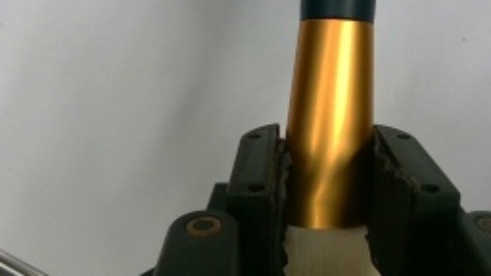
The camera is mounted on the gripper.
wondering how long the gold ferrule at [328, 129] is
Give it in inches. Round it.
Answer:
About 2 inches
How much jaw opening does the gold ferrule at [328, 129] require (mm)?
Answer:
About 20 millimeters
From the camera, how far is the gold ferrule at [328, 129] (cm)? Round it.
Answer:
About 10 centimeters
